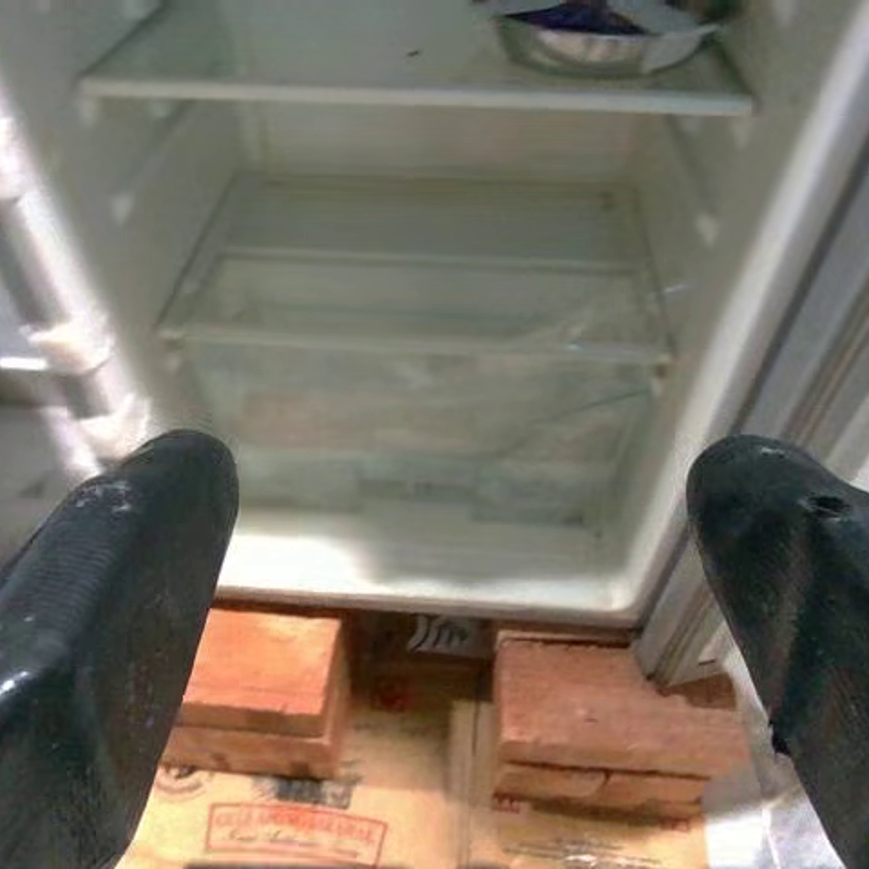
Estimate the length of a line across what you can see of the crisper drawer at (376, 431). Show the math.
Real size: about 34.5 cm
Endpoints: (214, 423), (621, 443)
Apparent size = sqrt((621 - 214)^2 + (443 - 423)^2) = 407 px
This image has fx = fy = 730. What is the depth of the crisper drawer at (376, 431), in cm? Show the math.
Depth = focal length * real size / apparent size = 730 * 34.5 / 407 = 61.9 cm
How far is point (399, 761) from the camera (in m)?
0.77
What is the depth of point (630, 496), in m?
0.62
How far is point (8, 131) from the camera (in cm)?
36.0
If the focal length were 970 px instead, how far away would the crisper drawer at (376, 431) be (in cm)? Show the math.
Depth = focal length * real size / apparent size = 970 * 34.5 / 407 = 82.2 cm
